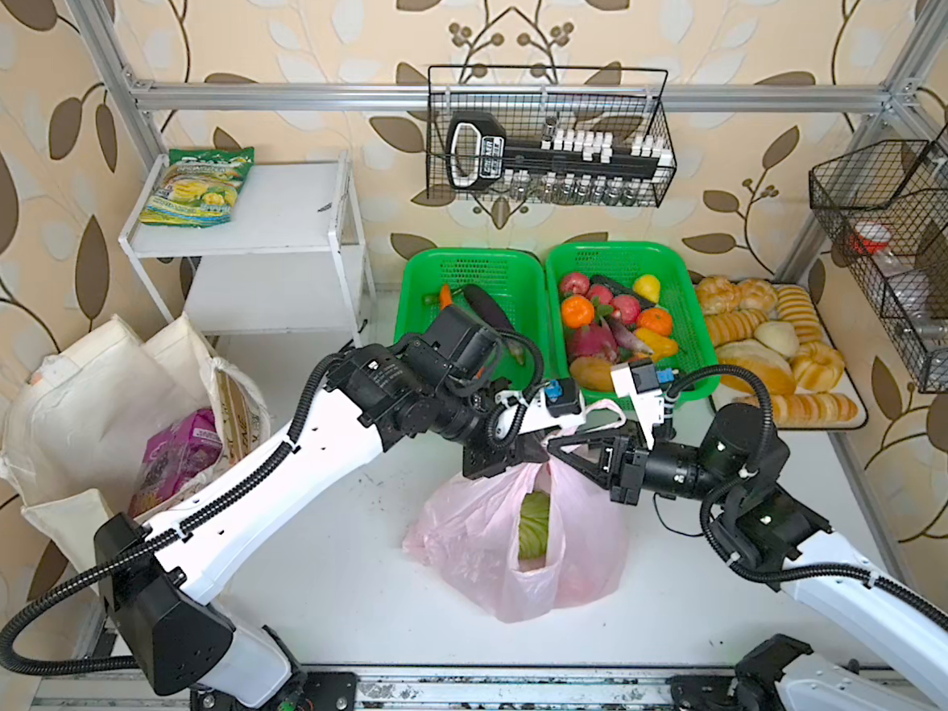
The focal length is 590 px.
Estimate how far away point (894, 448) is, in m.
0.96
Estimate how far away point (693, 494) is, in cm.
61.7
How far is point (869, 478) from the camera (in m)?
1.00
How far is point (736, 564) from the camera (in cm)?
58.1
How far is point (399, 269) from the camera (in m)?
1.18
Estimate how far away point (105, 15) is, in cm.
85.6
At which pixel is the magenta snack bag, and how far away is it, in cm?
(192, 443), 83.8 cm
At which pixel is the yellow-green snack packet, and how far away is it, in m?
(198, 188), 0.854 m
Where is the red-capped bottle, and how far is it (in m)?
(871, 238), 0.821 m
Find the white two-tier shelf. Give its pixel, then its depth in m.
(291, 254), 0.825 m
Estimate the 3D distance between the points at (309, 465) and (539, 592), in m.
0.33
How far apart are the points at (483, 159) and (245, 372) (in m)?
0.45
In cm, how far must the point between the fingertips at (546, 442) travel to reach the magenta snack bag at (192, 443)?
50.7
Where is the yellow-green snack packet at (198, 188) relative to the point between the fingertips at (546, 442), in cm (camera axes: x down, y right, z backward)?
-33.5, -47.4, -18.9
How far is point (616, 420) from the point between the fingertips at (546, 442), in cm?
8.1
